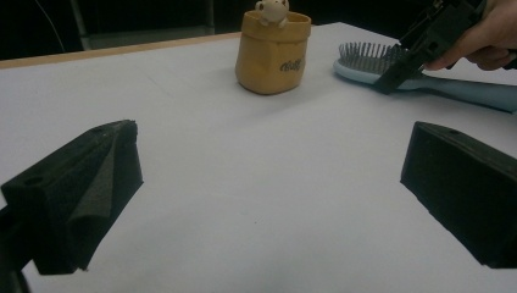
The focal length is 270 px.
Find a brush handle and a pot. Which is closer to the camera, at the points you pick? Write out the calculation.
Brush handle: pixel (476, 94), depth ≈ 31.6 cm
Pot: pixel (272, 51), depth ≈ 27.6 cm
Depths: 27.6 < 31.6
Answer: pot
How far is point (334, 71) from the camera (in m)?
0.389
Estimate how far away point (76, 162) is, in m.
0.062
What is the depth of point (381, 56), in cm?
36.2
